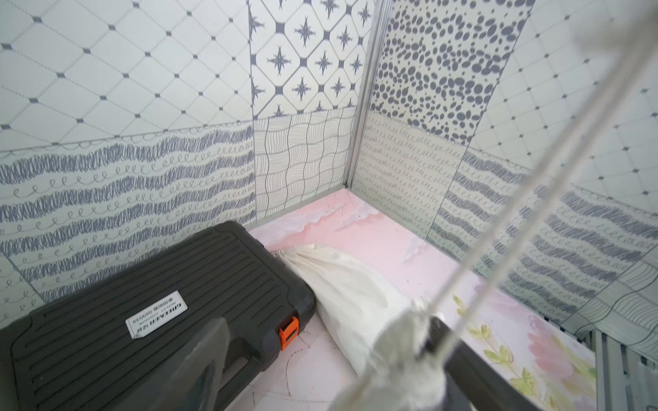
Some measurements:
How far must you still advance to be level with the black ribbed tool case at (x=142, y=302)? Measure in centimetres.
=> Roughly 18.8 cm.
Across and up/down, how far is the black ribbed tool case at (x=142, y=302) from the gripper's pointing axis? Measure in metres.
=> Left: 0.280 m, down: 0.203 m.
